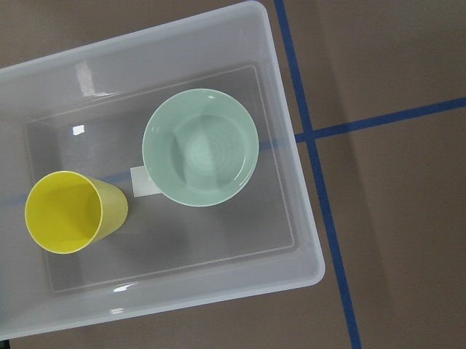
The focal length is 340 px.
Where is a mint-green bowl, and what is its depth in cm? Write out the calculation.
Location: (201, 139)
Edges: (200, 89), (200, 206)
Apparent size = 206 - 89 = 117 px
Real size ≈ 12.0 cm
Depth = focal length * real size / apparent size = 340 * 12.0 / 117 = 34.9 cm
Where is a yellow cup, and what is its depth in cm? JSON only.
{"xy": [73, 209], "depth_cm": 37.0}
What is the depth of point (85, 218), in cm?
38.1
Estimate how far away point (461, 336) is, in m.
0.346
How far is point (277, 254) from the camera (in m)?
0.371
